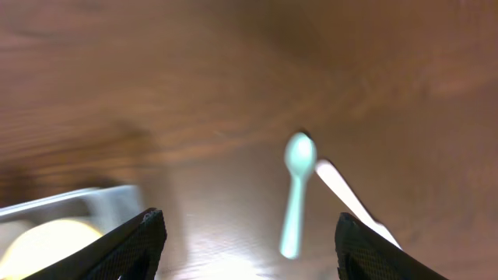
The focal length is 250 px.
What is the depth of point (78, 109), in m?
0.34
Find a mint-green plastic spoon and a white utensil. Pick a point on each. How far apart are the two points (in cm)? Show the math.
Mint-green plastic spoon: at (301, 148), depth ≈ 32.3 cm
White utensil: at (327, 172), depth ≈ 32.1 cm
Difference across the image ≈ 4.5 cm
Depth difference = 32.3 - 32.1 = 0.2 cm
Straight-line distance = sqrt(difference across the image^2 + depth difference^2) = sqrt(4.5^2 + 0.2^2) = 4.5 cm
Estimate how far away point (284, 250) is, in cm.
32.9
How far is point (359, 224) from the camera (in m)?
0.08
